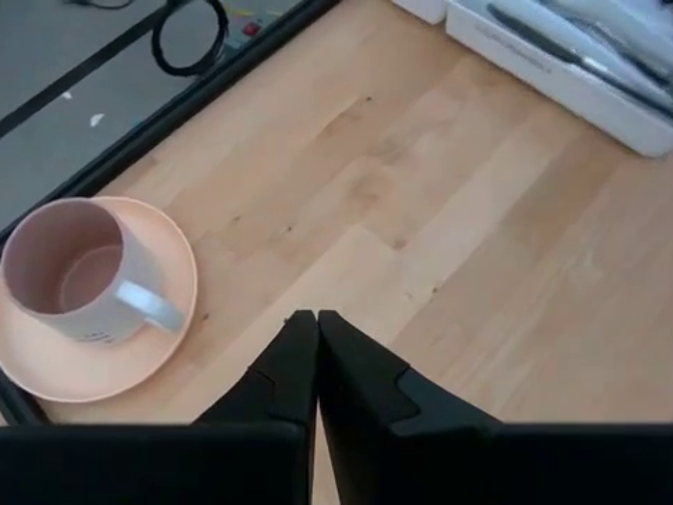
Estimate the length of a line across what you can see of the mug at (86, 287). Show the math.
Actual size ≈ 12.0 cm
Edges: (44, 205), (115, 342)
Size in the image = √((115 − 44)² + (342 − 205)²) = 154 px
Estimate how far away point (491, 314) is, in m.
0.38
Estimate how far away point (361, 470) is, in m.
0.07
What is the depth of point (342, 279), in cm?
40.2
